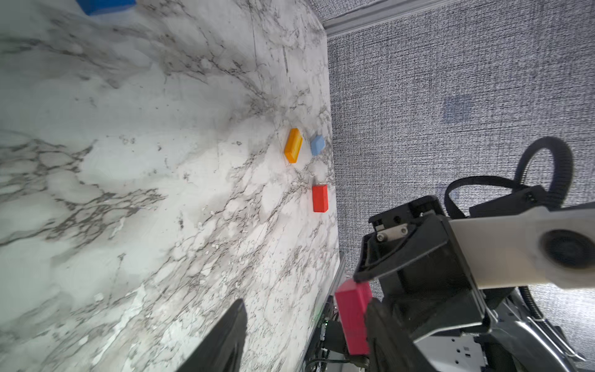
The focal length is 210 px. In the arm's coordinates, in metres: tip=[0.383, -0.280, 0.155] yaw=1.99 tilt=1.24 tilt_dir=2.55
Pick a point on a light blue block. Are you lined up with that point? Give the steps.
Light blue block: at (317, 145)
Where the gripper would land if lowered vertically: (114, 274)
Offset right in the picture ≈ 0.374 m
Offset up in the picture ≈ 0.177 m
Picture right, in the arm's axes = (cos(yaw), sin(yaw)) = (cos(1.99), sin(1.99)) = (-0.407, 0.913)
Picture up, in the arm's axes = (-sin(yaw), cos(yaw)) = (-0.913, -0.407)
Move = offset right * picture right + offset up * picture up = 0.374 * (-0.407, 0.913) + 0.177 * (-0.913, -0.407) = (-0.314, 0.269) m
Target = tip + move = (0.383, -0.280) + (-0.314, 0.269) = (0.069, -0.011) m
Length of the move = sqrt((-0.314)^2 + 0.269^2) = 0.413 m
Lined up (within 0.02 m)? 0.413 >= 0.02, so no
